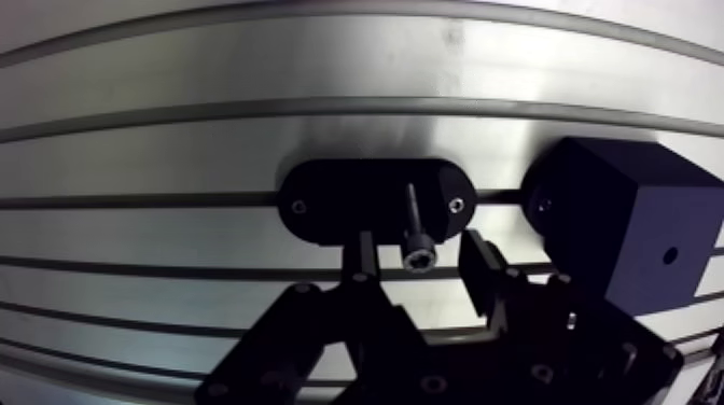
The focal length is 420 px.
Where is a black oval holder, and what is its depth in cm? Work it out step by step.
Pixel: (322, 205)
Opposite edges: (276, 203), (476, 200)
Apparent size = sqrt((476 - 276)**2 + (203 - 200)**2) = 200 px
Actual size ~ 10.5 cm
Distance from the camera = focal length * actual size / apparent size = 420 * 10.5 / 200 = 22.1 cm
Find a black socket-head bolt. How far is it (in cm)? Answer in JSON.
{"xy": [418, 250], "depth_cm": 17.2}
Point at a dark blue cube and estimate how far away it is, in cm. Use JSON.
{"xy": [630, 221], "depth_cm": 14.9}
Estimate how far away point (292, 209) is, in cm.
21.3
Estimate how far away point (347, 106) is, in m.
0.207
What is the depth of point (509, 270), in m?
0.139
